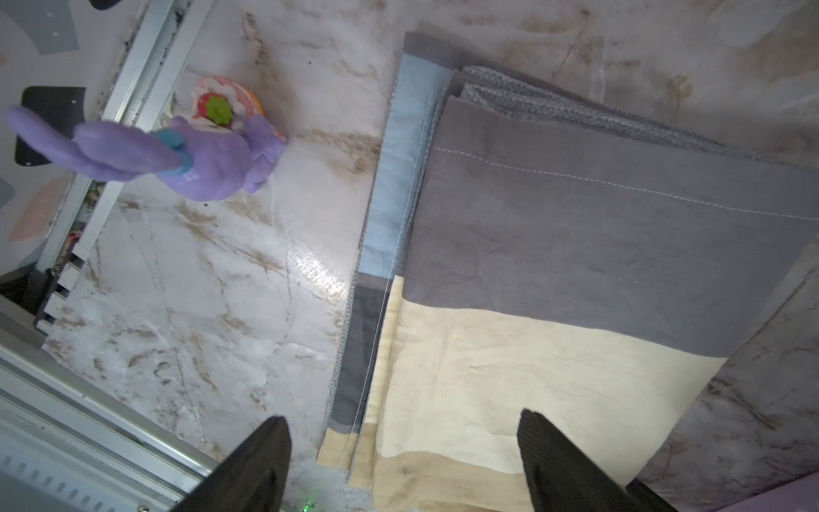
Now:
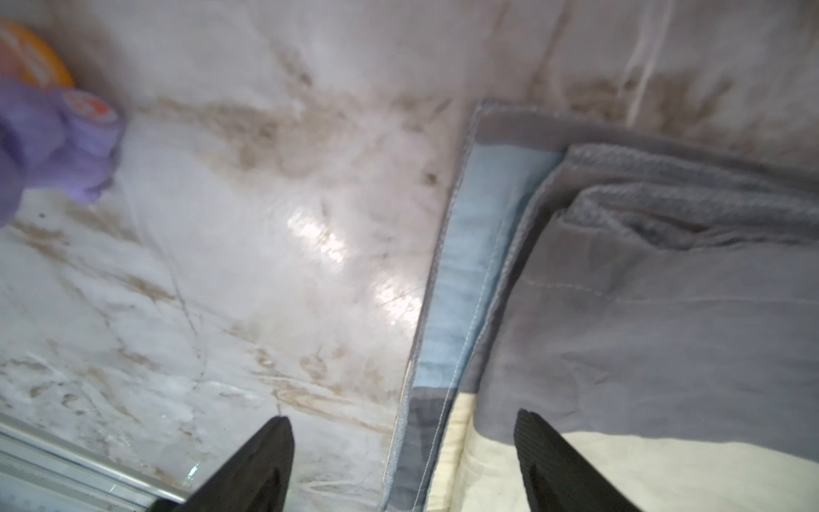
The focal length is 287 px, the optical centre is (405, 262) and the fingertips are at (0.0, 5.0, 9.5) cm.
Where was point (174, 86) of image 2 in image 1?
[324, 122]
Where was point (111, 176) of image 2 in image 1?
[267, 177]
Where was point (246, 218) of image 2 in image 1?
[350, 205]
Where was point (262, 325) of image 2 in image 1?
[343, 289]
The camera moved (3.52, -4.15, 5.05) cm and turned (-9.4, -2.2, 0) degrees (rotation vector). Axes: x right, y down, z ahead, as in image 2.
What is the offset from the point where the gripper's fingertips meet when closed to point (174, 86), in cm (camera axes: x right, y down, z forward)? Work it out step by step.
Match in image 1: (324, 122)
Lens distortion: small
Without the rotation = (324, 122) rotated by (9.4, 2.2, 0) degrees = (328, 60)
Shift in x = 328 - 174 = 154 px
Pixels from centre = 328 - 405 = -77 px
Depth = (focal length * move right - pixels from centre * move ahead) / shift = (287 * 3.52 - (-77) * 5.05) / 154 = (1010.24 - (-388.85)) / 154 = 1399.09 / 154 = 9.1 cm
Right of the camera: about -7.3 cm
Down from the camera: about -5.2 cm
From the fingertips = (right, down, depth) - fingertips = (-7.3, -5.2, 9.1) - (0.0, 5.0, 9.5) = (-7.3, -10.2, -0.4) cm
Is that point where the fingertips would close? no
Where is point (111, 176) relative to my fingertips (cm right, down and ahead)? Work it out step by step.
Match in image 1: (267, 177)
Lens distortion: small
Without the rotation = (267, 177) rotated by (9.4, 2.2, 0) degrees = (272, 125)
Shift in x = 272 - 111 = 161 px
Pixels from centre = 272 - 405 = -133 px
Depth = (focal length * move right - pixels from centre * move ahead) / shift = (287 * 3.52 - (-133) * 5.05) / 161 = (1010.24 - (-671.65)) / 161 = 1681.89 / 161 = 10.4 cm
Right of the camera = (x - centre x) * depth / focal length = (111 - 405) * 10.4 / 287 = -10.7 cm
Down from the camera = (y - centre y) * depth / focal length = (176 - 262) * 10.4 / 287 = -3.1 cm
From the fingertips = (right, down, depth) - fingertips = (-10.7, -3.1, 10.4) - (0.0, 5.0, 9.5) = (-10.7, -8.1, 0.9) cm
Is that point where the fingertips would close? no
